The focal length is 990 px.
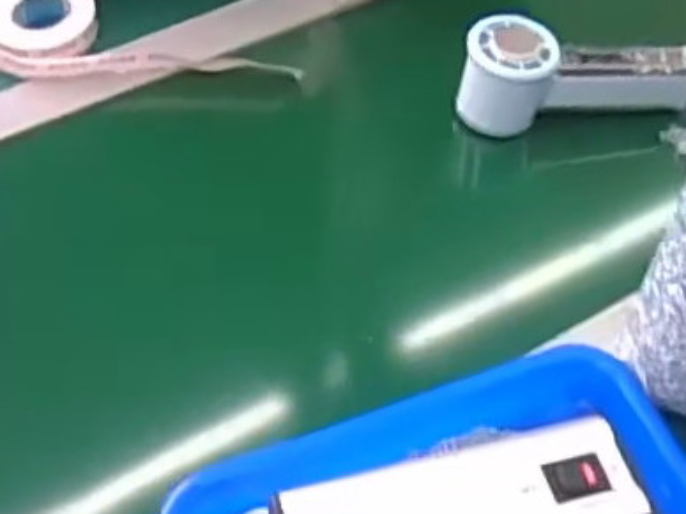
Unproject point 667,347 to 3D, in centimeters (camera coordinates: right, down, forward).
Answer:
(15.7, 4.3, 49.2)

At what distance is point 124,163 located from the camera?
810mm

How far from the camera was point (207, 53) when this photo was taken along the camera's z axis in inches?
26.94

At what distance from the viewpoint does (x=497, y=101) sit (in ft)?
2.106

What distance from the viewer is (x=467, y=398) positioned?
507 millimetres

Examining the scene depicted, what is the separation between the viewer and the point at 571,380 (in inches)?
19.90

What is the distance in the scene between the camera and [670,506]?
0.475 metres

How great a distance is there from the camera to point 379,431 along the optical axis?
50.2 cm

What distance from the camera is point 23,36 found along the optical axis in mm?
671

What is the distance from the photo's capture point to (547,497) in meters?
0.344
